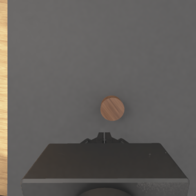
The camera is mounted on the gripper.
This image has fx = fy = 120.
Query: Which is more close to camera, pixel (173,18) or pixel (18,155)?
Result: pixel (173,18)
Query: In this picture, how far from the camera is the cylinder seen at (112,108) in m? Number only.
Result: 0.20
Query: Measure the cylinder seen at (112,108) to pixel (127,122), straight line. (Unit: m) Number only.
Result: 0.06
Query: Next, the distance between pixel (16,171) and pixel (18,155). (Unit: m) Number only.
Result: 0.04
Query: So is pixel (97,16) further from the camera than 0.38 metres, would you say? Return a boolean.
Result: False
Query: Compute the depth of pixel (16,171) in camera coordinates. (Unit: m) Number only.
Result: 0.26
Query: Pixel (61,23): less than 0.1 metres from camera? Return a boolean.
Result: False
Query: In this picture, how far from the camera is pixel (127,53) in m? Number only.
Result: 0.20
